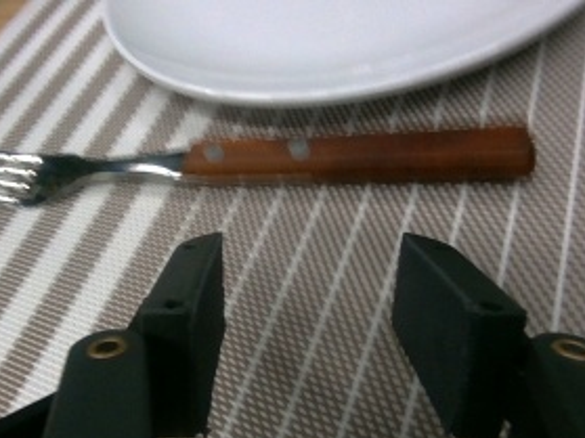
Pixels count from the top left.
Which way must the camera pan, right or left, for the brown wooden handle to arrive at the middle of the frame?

right

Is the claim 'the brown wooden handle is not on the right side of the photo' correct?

no

